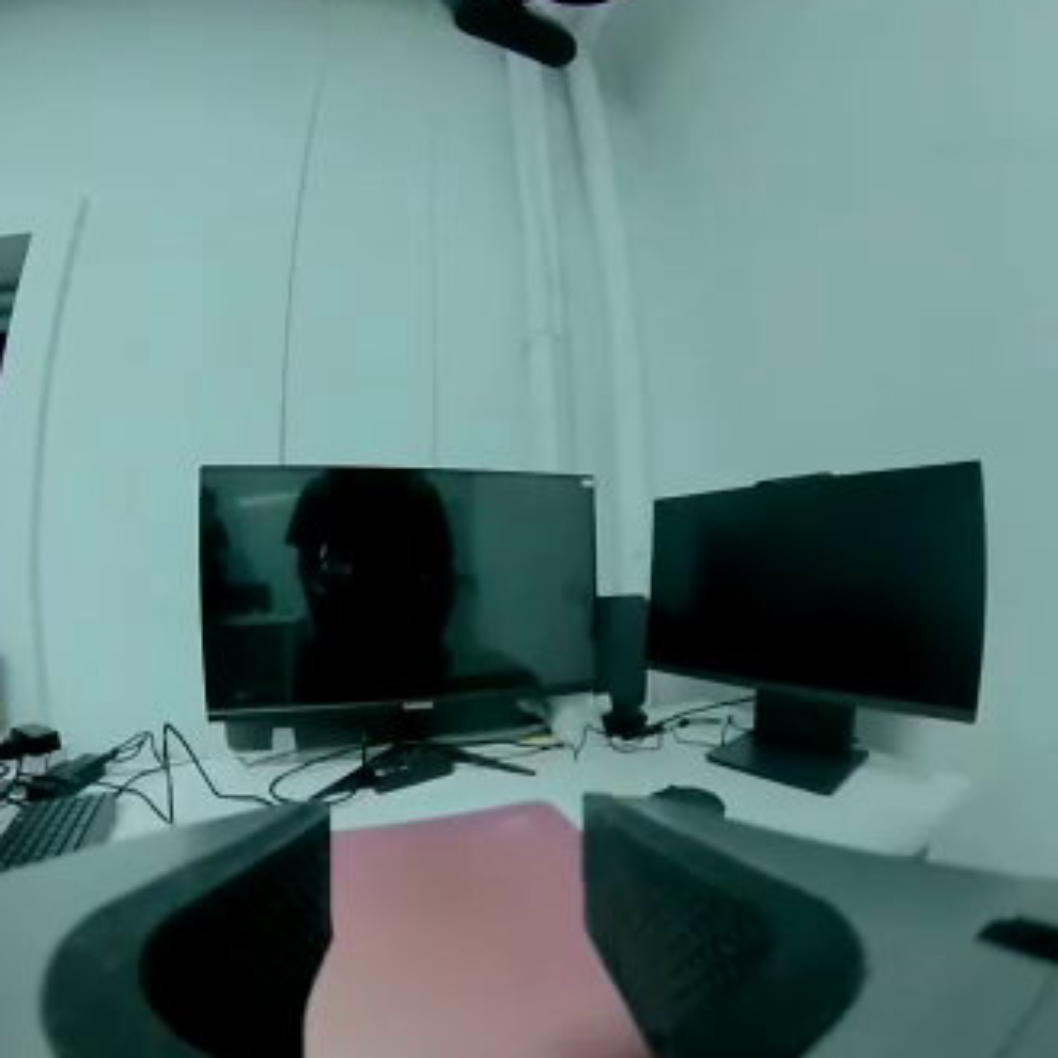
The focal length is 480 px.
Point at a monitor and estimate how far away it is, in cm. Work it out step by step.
Position in the image: (354, 588)
Endpoints: (203, 594), (594, 594)
Span in pixels = 594 - 203 = 391 px
True span: about 61.5 cm
Depth = focal length * true span / span in pixels = 480 * 61.5 / 391 = 75.5 cm
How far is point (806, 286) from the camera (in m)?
0.814
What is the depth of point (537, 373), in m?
0.974
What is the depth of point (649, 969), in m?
0.065
